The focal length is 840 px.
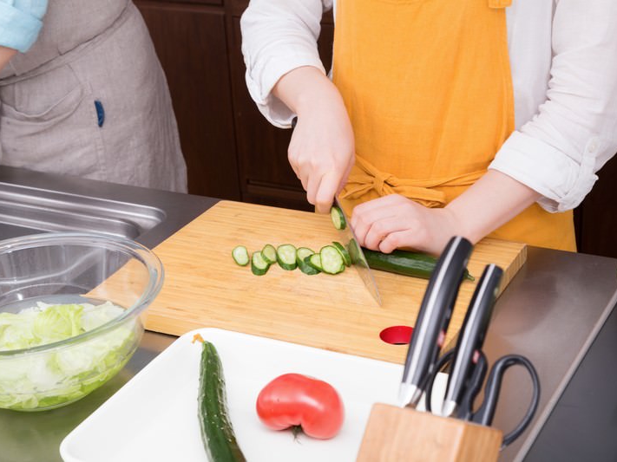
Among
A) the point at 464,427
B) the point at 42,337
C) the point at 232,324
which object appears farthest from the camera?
the point at 232,324

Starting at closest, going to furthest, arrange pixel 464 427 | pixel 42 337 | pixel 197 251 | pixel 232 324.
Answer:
pixel 464 427
pixel 42 337
pixel 232 324
pixel 197 251

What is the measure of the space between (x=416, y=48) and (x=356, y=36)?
122 mm

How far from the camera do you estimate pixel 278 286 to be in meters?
1.28

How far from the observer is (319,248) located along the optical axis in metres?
1.40

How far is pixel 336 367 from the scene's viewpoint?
103cm

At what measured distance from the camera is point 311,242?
1.42 meters

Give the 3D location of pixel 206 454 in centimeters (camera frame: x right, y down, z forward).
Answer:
(-11, 25, 92)

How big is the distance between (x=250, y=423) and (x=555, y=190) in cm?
65

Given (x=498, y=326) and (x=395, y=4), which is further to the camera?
(x=395, y=4)

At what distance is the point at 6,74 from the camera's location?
1.85 metres

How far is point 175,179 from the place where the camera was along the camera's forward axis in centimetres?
223

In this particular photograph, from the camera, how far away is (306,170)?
1389mm

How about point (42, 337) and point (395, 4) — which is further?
point (395, 4)

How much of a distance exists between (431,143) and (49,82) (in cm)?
92

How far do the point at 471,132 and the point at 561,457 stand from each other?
0.68 metres

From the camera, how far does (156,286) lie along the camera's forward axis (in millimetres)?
1035

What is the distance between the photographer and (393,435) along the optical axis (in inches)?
24.6

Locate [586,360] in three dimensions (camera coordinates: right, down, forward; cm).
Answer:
(36, 17, 107)

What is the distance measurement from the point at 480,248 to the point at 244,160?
2006mm

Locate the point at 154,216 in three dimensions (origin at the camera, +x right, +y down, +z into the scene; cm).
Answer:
(-28, -3, 155)

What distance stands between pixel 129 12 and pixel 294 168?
82 cm

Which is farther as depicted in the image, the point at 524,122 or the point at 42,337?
the point at 524,122
